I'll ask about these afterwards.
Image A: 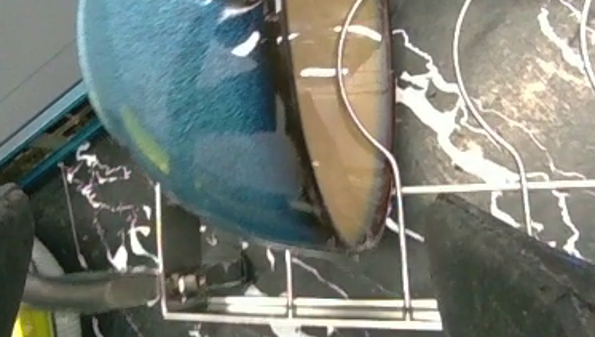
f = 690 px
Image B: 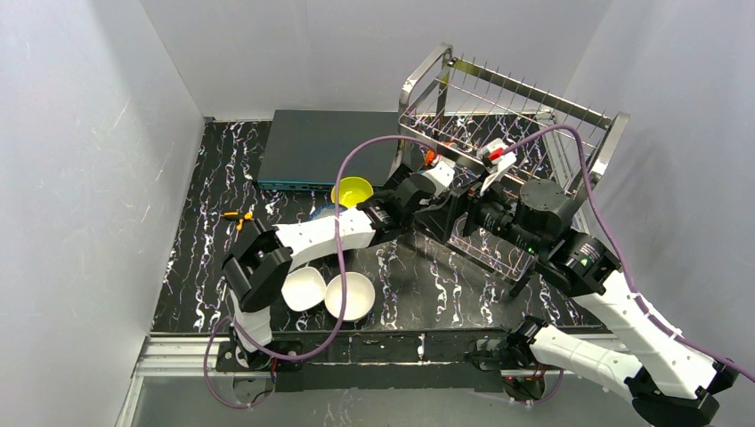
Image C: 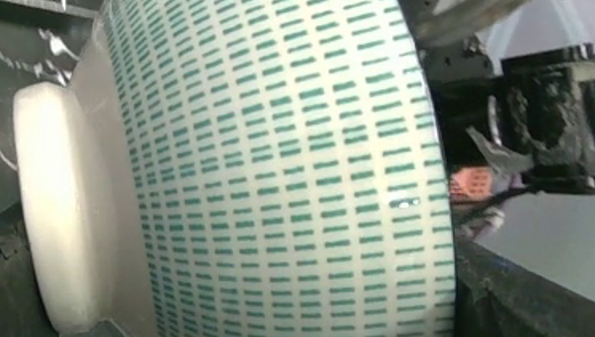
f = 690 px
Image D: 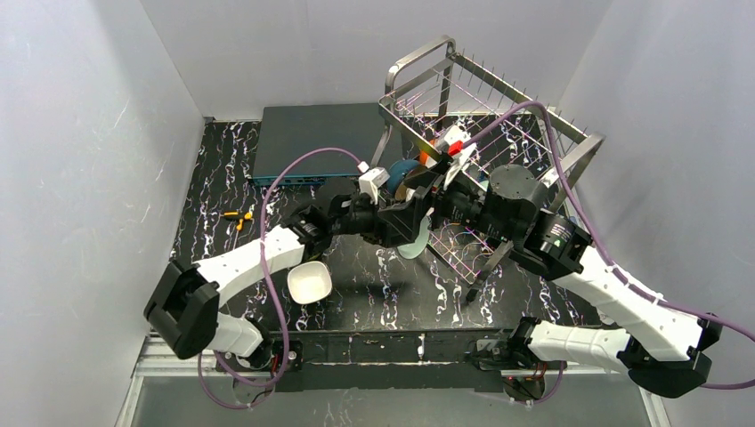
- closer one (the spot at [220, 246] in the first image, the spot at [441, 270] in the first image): the spot at [441, 270] in the first image
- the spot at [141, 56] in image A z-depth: 144 mm
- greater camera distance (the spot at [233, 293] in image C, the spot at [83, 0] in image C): the spot at [83, 0] in image C
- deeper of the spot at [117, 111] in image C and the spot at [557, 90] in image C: the spot at [557, 90] in image C
